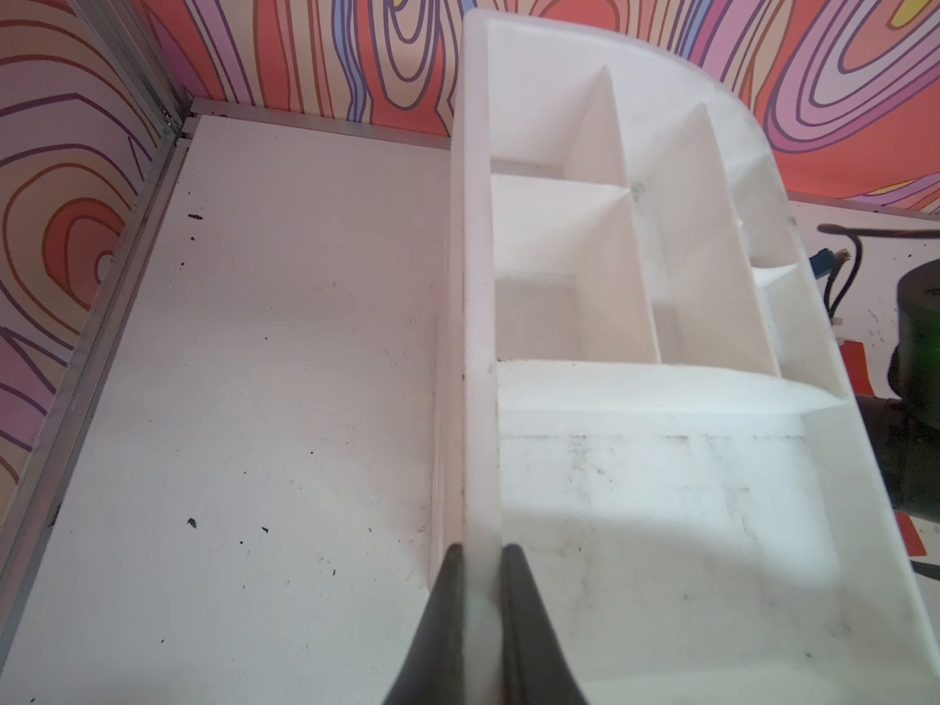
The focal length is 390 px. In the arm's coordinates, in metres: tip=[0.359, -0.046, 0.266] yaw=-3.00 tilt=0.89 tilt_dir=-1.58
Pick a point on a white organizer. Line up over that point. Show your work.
White organizer: pixel (653, 442)
Going straight down, the gripper lands at: (482, 569)
Offset right in the image: about 0.081 m
Offset up in the image: about 0.039 m
Image right, in the arm's axes = (cos(yaw), sin(yaw)) = (cos(-3.00), sin(-3.00)) = (-0.990, -0.141)
Image up, in the arm's axes = (-sin(yaw), cos(yaw)) = (0.141, -0.990)
Move = offset right * image right + offset up * image up = 0.081 * (-0.990, -0.141) + 0.039 * (0.141, -0.990) = (-0.075, -0.050) m
Goal = tip + move = (0.359, -0.046) + (-0.075, -0.050) = (0.284, -0.096) m
Distance to move = sqrt((-0.075)^2 + (-0.050)^2) = 0.090 m
Lined up before moving (within 0.02 m)? 0.090 >= 0.02, so no
